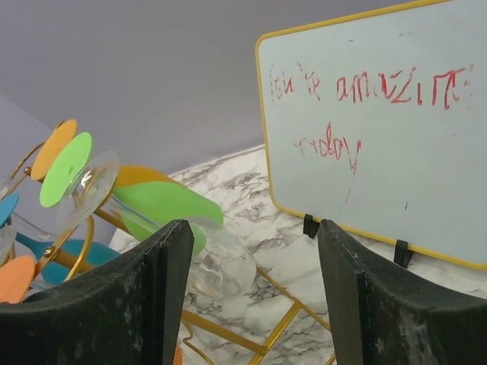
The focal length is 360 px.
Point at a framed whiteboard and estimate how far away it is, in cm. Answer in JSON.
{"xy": [388, 105], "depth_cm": 40.9}
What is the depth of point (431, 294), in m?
0.071
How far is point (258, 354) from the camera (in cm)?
43.6
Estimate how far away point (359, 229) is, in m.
0.491
